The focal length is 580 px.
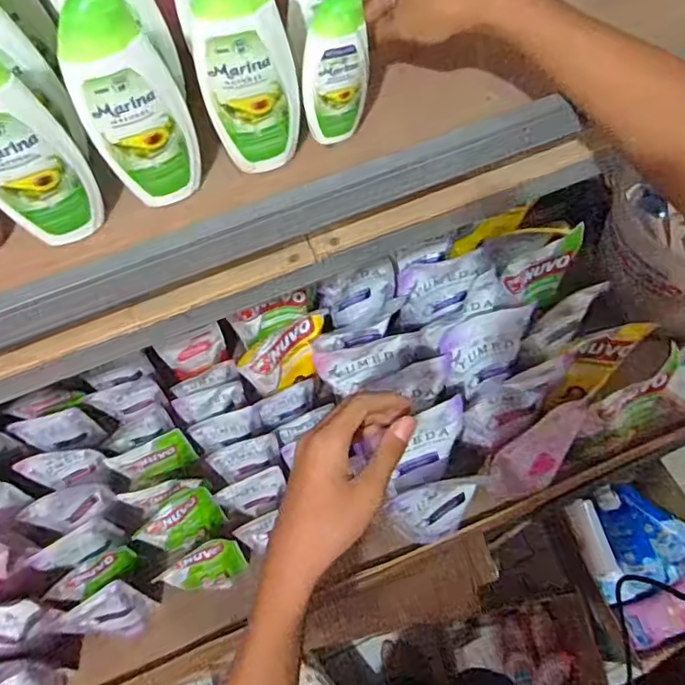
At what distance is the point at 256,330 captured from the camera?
777 millimetres

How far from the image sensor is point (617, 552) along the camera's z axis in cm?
126.3

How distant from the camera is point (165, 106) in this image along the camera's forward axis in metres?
0.400

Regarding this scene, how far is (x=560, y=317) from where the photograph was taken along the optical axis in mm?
751

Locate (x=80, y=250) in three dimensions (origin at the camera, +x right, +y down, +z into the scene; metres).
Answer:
(-0.252, -0.089, 0.557)

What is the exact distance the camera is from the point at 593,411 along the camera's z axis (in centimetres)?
66.5

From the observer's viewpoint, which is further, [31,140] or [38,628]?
[38,628]

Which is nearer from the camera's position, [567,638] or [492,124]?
[492,124]

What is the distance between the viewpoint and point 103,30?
13.51 inches

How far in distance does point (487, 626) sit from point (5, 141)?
1.366 meters

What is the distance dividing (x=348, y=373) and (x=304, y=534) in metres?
0.350

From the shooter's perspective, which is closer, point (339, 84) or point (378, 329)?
point (339, 84)

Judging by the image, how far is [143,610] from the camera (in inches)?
27.85

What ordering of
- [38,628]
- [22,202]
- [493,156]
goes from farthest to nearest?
[38,628] → [493,156] → [22,202]

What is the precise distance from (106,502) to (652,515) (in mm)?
1126

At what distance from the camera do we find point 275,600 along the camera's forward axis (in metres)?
0.389

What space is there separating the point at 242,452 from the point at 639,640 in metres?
1.065

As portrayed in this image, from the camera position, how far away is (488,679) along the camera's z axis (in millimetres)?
1330

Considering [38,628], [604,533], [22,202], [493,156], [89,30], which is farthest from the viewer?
[604,533]

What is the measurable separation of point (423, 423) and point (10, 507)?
1.748 feet

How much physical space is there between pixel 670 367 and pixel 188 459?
607 mm

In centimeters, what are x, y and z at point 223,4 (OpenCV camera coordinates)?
(-7.4, -21.0, 35.9)

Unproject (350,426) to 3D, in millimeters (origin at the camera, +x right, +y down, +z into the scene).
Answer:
(5, 59, 406)
